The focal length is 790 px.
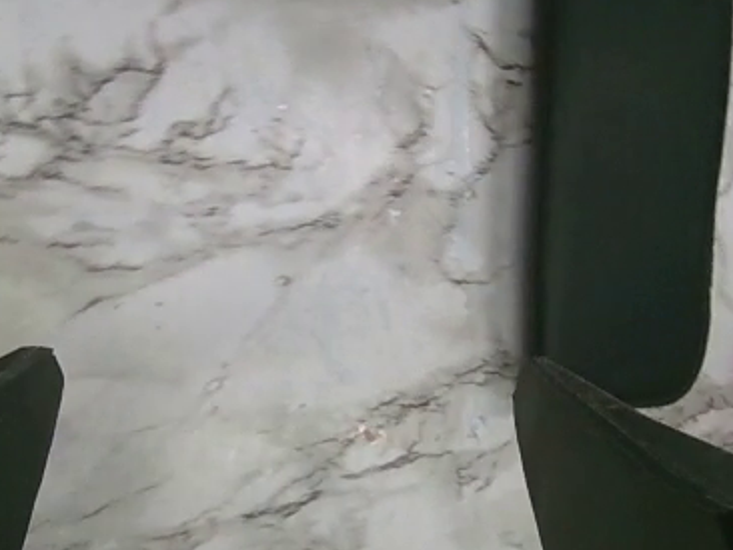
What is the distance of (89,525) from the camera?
249mm

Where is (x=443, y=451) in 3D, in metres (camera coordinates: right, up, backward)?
(0.030, -0.070, -0.312)

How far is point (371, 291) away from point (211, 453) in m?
0.083

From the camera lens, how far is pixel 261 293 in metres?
0.276

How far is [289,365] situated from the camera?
0.281 metres

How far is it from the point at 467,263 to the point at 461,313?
2.0 centimetres

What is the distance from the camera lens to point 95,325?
0.250 metres

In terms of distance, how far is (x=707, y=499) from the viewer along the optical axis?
84 millimetres

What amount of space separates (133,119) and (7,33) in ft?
0.151

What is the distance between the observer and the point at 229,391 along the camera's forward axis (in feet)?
0.889

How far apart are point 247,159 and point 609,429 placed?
7.57 inches

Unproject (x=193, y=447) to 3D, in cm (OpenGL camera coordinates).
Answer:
(-6.0, -5.9, -26.5)

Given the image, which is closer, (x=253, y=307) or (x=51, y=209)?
(x=51, y=209)

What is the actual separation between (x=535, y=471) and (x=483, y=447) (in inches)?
7.45

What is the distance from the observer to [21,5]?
238mm

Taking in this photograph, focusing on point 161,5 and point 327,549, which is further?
point 327,549

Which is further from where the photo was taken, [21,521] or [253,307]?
[253,307]

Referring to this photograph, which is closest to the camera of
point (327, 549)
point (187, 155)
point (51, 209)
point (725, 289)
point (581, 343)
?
point (51, 209)

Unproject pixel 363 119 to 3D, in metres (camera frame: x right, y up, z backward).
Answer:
(-0.002, 0.058, -0.295)

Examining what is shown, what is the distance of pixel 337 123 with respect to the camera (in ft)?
0.950

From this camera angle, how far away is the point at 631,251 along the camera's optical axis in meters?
0.326

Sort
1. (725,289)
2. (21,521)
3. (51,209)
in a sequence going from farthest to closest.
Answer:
(725,289)
(51,209)
(21,521)

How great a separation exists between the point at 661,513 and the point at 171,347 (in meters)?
0.199
